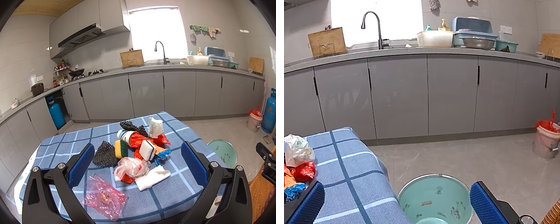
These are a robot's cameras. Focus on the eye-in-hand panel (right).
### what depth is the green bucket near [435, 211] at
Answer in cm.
57.4 cm.

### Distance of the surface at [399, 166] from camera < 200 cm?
Yes.

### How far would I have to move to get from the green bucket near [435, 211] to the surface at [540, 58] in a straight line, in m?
1.766 m.

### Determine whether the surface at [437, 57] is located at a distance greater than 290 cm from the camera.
No.

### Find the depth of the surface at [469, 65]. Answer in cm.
132.9 cm.

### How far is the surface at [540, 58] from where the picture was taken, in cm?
150.4 cm.

